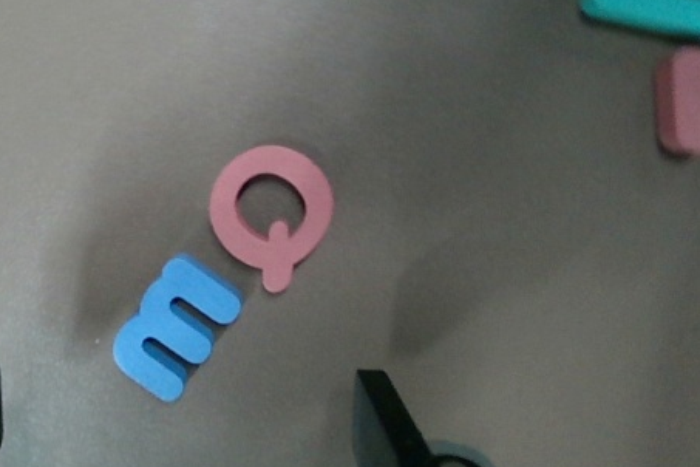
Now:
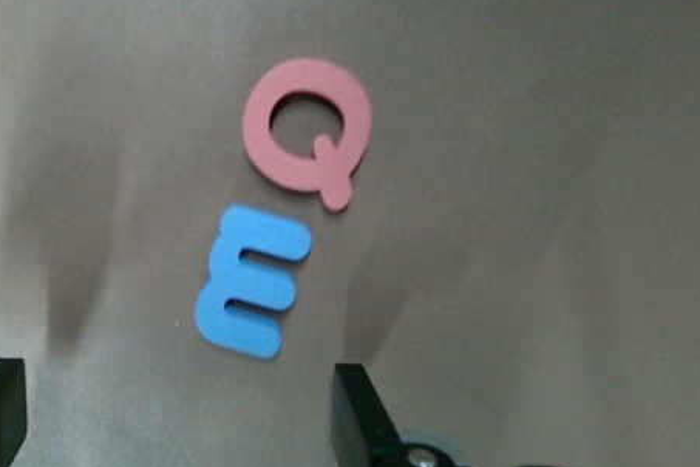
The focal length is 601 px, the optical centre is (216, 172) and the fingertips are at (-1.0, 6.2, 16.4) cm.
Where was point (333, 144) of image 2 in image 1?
[288, 232]
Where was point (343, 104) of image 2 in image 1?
[309, 200]
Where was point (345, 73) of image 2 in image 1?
[319, 172]
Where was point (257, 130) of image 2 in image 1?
[224, 197]
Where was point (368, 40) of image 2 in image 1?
[352, 149]
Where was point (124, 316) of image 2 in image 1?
[52, 317]
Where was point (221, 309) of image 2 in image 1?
[139, 344]
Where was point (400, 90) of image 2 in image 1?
[366, 202]
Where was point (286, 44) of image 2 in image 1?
[280, 126]
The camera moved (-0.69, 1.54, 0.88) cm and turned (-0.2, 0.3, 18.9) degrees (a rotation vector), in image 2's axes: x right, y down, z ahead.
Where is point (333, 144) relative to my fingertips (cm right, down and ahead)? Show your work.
Match in image 1: (288, 232)
Lens distortion: small
Corrected for the turn = (288, 232) rotated by (0.2, -0.3, -18.9) degrees = (300, 204)
Shift in y = 204 - 144 = 60 px
Pixels from centre = 204 - 172 = 32 px
Depth = (focal length * move down - pixels from centre * move ahead) / shift = (601 * 1.54 - 32 * 0.88) / 60 = (925.54 - 28.16) / 60 = 897.38 / 60 = 15.0 cm
Right of the camera = (x - centre x) * depth / focal length = (333 - 216) * 15.0 / 601 = 2.9 cm
Down from the camera = (y - centre y) * depth / focal length = (144 - 172) * 15.0 / 601 = -0.7 cm
Offset = (right, down, depth) - fingertips = (2.9, -0.7, 15.0) - (-1.0, 6.2, 16.4) = (3.9, -6.9, -1.4) cm
Between the fingers? no
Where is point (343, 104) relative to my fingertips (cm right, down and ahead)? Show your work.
Match in image 1: (309, 200)
Lens distortion: small
Corrected for the turn = (309, 200) rotated by (0.2, -0.3, -18.9) degrees = (310, 167)
Shift in y = 167 - 104 = 63 px
Pixels from centre = 167 - 172 = -5 px
Depth = (focal length * move down - pixels from centre * move ahead) / shift = (601 * 1.54 - (-5) * 0.88) / 63 = (925.54 - (-4.4)) / 63 = 929.94 / 63 = 14.8 cm
Right of the camera = (x - centre x) * depth / focal length = (343 - 216) * 14.8 / 601 = 3.1 cm
Down from the camera = (y - centre y) * depth / focal length = (104 - 172) * 14.8 / 601 = -1.7 cm
Offset = (right, down, depth) - fingertips = (3.1, -1.7, 14.8) - (-1.0, 6.2, 16.4) = (4.1, -7.9, -1.6) cm
Between the fingers? no
